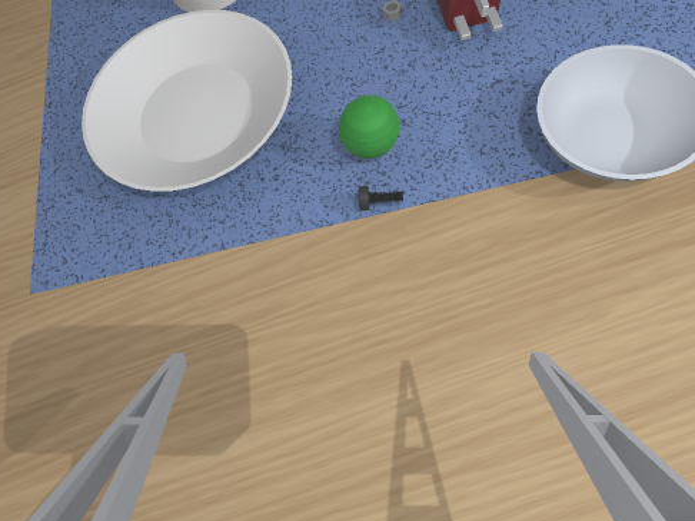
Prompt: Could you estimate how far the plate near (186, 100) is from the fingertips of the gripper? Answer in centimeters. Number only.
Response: 29.3

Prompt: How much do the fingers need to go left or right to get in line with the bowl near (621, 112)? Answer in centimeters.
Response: right 17.7

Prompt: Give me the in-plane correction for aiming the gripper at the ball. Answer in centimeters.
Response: right 1.8, up 3.2

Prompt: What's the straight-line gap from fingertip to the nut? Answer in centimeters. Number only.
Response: 31.9

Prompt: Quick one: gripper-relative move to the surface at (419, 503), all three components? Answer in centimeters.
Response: right 3.9, down 13.1, forward 4.7

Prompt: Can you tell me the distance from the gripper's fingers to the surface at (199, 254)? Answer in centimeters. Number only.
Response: 20.3

